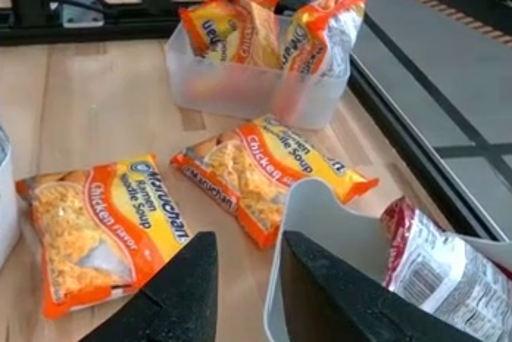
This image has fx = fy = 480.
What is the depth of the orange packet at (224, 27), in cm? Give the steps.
True size ≈ 9.9 cm
Edge pixels: (184, 27), (277, 27)
Apparent size = 277 - 184 = 93 px
Depth = focal length · true size / apparent size = 480 · 9.9 / 93 = 51.1 cm
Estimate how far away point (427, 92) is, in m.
2.163
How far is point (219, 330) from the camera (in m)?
0.330
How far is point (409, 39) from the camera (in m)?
2.546
